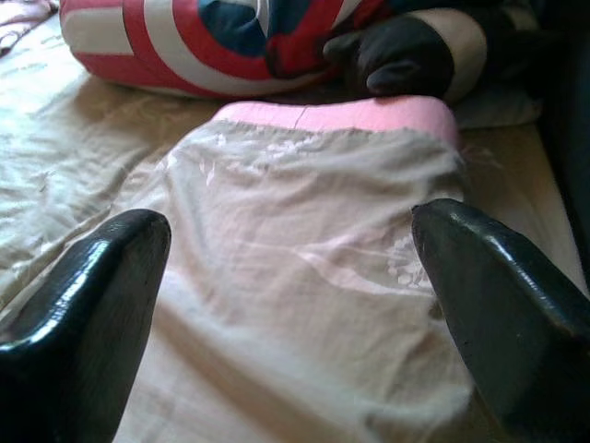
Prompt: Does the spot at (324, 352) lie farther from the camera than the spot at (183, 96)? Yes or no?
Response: No.

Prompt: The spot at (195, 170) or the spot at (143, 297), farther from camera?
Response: The spot at (195, 170).

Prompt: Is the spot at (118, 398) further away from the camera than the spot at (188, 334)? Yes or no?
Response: No.

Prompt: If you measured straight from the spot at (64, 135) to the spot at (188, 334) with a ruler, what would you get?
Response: 612 mm.

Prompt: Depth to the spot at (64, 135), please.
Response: 708 mm.

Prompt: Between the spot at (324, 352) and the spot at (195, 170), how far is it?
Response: 274 mm.

